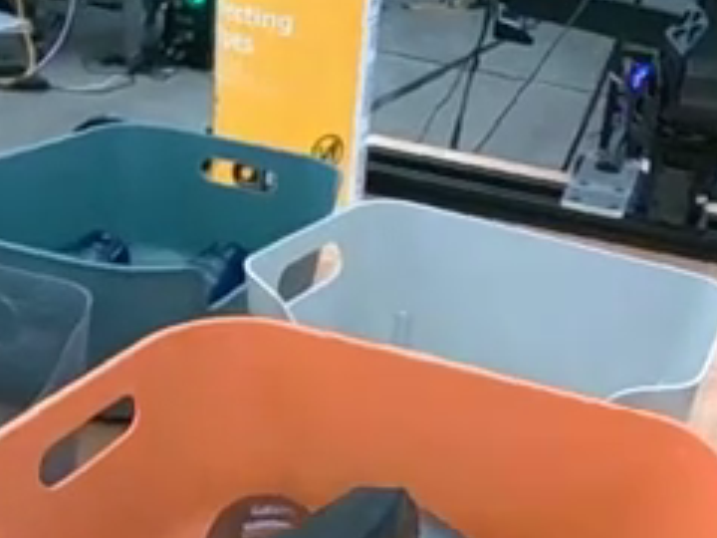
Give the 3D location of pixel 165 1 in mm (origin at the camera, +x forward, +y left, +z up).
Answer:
(4410, 773, 1115)

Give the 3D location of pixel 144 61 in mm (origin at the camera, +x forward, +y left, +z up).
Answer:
(4443, 866, 869)

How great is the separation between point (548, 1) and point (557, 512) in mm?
1073

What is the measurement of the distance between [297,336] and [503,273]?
173mm

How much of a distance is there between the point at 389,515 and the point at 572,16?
1277 millimetres

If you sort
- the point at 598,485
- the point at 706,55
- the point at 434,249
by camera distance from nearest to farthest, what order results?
the point at 598,485 → the point at 434,249 → the point at 706,55

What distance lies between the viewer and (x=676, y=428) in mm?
312

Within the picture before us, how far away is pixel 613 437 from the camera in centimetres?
32.5

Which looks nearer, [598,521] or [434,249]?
[598,521]

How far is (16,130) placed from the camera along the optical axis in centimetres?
365.1

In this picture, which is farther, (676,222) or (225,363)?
(676,222)

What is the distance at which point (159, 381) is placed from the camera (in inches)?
13.37

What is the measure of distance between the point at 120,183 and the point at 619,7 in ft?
2.704

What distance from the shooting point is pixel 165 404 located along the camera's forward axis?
34.4cm

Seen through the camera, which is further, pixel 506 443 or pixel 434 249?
pixel 434 249

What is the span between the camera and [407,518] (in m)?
0.096

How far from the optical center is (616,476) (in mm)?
327

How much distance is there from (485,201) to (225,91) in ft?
0.707

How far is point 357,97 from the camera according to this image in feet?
2.224

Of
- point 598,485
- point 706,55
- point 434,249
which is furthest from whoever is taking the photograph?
point 706,55

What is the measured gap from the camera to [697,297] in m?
0.447

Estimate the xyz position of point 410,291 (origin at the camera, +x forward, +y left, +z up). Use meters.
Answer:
(0.526, -0.029, -0.012)

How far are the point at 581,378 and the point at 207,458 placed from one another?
0.692 feet
